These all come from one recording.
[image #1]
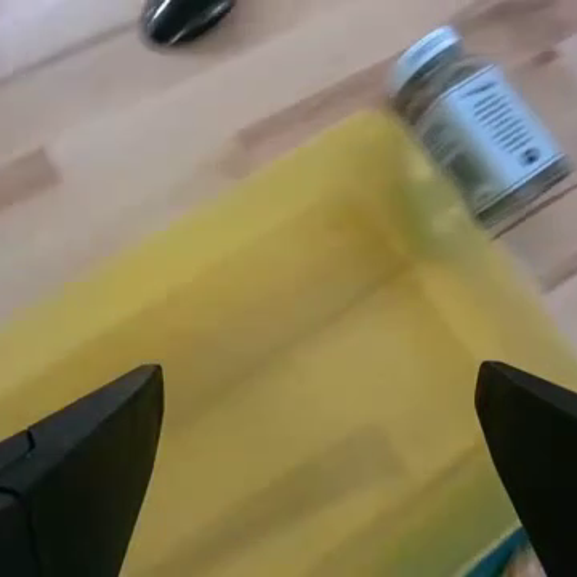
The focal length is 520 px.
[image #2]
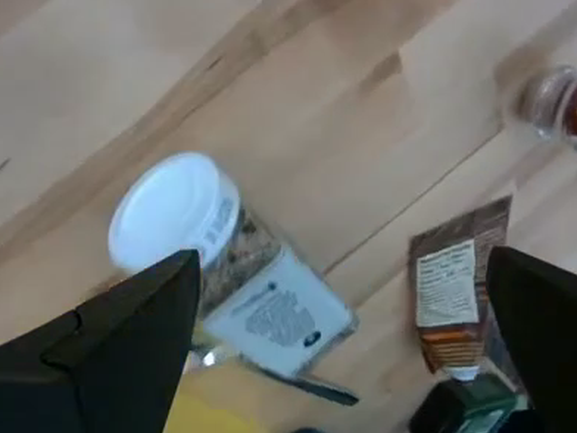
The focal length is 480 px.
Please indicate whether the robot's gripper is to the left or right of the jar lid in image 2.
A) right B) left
A
